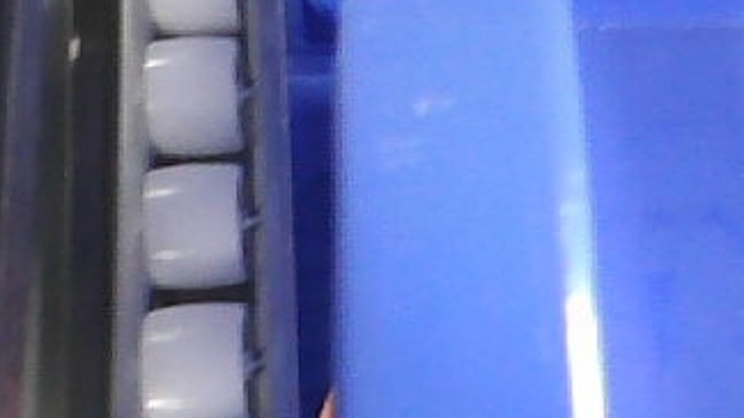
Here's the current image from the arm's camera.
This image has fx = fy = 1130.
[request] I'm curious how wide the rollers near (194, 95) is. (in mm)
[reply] About 23 mm
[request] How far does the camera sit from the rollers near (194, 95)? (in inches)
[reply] About 11.5 in
